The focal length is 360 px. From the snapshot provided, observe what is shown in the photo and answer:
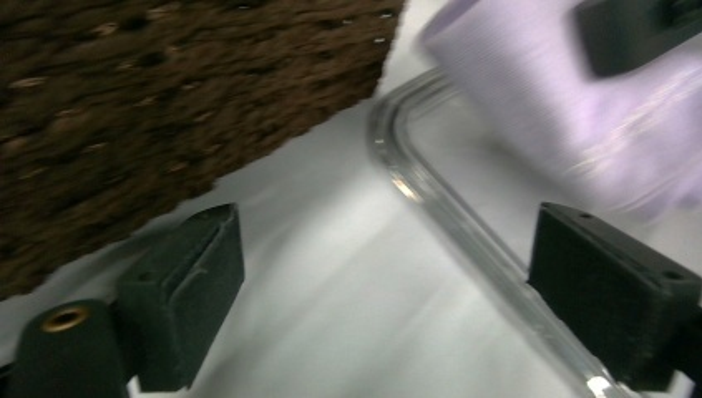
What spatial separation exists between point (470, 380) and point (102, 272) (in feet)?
0.383

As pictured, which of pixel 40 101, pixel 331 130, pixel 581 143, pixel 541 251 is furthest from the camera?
pixel 331 130

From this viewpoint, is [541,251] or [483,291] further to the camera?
[483,291]

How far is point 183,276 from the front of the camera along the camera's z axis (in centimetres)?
6.6

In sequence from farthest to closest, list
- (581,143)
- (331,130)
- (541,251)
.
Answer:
(331,130) → (581,143) → (541,251)

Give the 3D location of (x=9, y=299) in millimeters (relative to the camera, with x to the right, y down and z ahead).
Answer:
(-95, 28, 100)

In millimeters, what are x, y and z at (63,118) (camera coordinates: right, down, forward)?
(-59, -17, 74)

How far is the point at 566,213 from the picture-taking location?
0.272ft

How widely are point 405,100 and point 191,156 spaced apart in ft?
0.298

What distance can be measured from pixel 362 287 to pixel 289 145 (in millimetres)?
59

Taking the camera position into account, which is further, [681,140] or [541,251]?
[681,140]

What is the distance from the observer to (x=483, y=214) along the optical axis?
13.7cm

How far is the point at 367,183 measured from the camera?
13.5 centimetres

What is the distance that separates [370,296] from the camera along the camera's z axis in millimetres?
118

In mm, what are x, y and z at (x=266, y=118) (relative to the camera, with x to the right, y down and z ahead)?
(-27, -26, 114)

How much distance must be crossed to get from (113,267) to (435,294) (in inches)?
4.00

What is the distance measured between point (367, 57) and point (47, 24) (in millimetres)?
93

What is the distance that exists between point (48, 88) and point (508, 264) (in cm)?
13.6

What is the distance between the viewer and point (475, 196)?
141 mm

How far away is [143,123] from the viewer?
0.286 feet

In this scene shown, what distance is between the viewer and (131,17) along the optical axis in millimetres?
65

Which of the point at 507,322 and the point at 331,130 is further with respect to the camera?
the point at 331,130

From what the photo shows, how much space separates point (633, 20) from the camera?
0.092 metres
